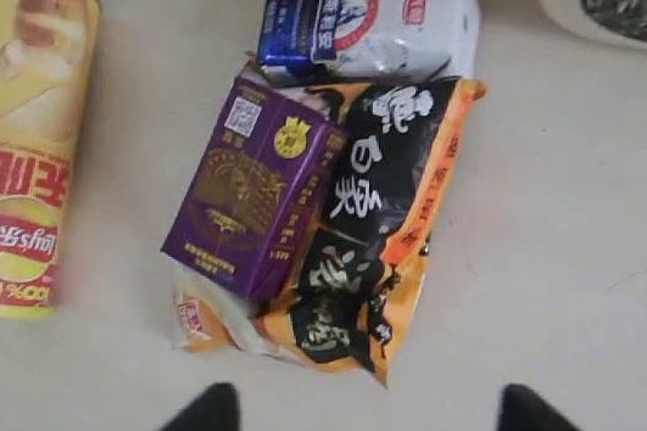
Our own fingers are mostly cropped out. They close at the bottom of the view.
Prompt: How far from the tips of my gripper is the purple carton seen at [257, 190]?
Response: 6.1 inches

